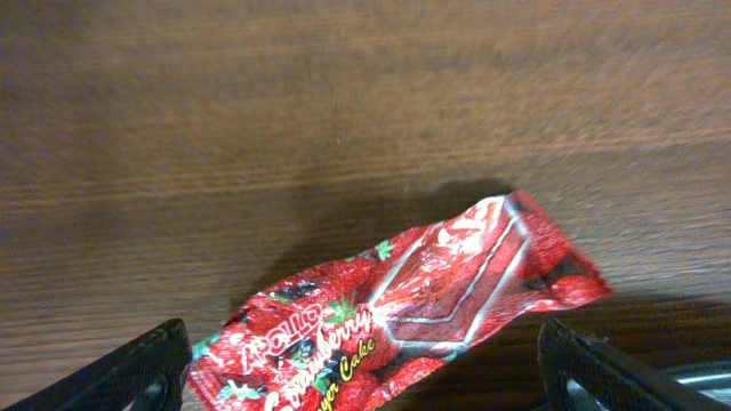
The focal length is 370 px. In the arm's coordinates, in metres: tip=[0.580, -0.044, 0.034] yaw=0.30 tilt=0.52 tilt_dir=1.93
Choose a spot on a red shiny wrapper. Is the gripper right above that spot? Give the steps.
Red shiny wrapper: at (336, 337)
Going straight down, the gripper lands at: (367, 311)
Error right in the image ≈ -0.010 m
Error up in the image ≈ -0.008 m
Image right, in the arm's axes = (cos(yaw), sin(yaw)) = (cos(0.30), sin(0.30)) = (0.955, 0.296)
Image up, in the arm's axes = (-sin(yaw), cos(yaw)) = (-0.296, 0.955)
Move = error right · image right + error up · image up = -0.010 · (0.955, 0.296) + (-0.008) · (-0.296, 0.955) = (-0.007, -0.011) m
Goal = tip + move = (0.580, -0.044) + (-0.007, -0.011) = (0.573, -0.055) m
Length of the move = √((-0.007)² + (-0.011)²) = 0.013 m
Lined up (within 0.02 m)? 0.013 < 0.02, so yes
